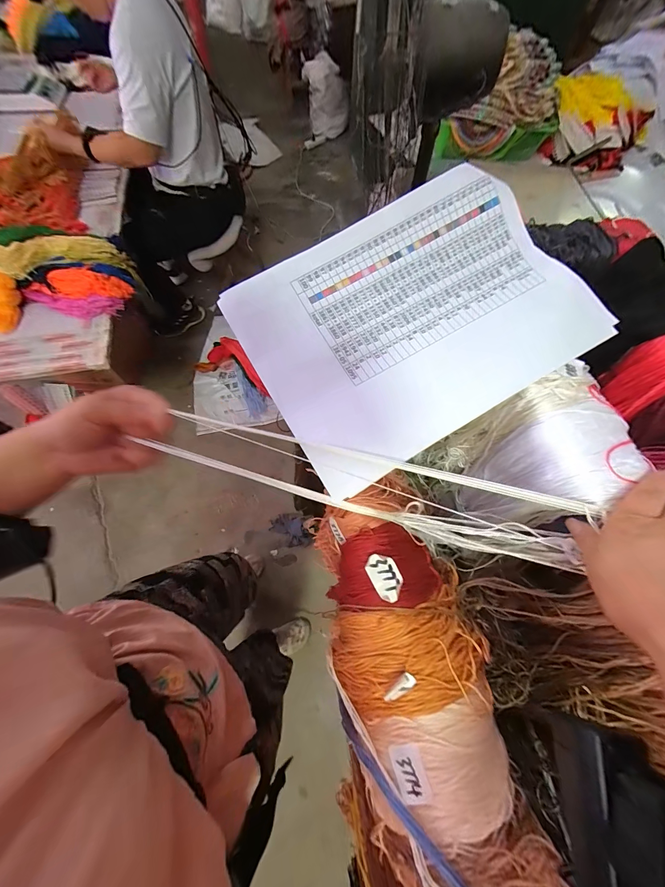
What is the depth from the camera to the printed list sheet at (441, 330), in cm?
27.9
